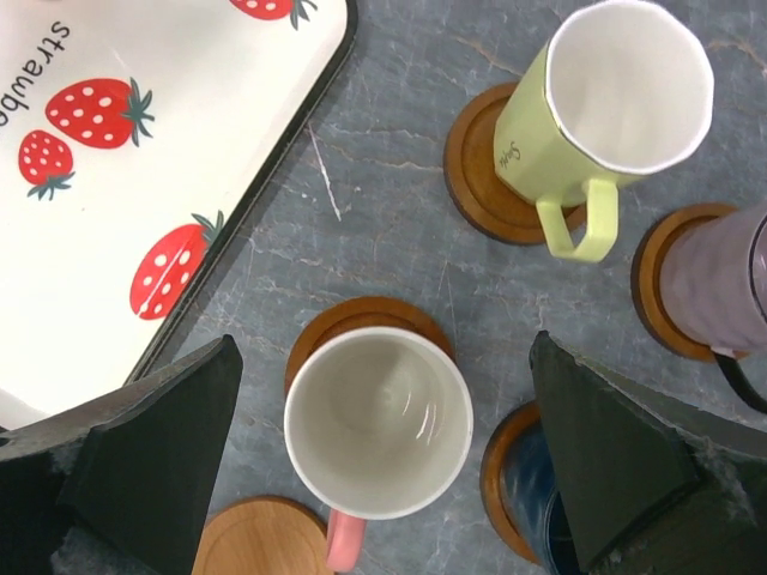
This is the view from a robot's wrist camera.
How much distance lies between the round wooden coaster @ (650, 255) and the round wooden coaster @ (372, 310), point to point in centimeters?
19.0 cm
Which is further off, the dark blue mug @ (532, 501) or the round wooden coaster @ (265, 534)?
the round wooden coaster
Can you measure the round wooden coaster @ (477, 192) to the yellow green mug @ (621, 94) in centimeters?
9.9 cm
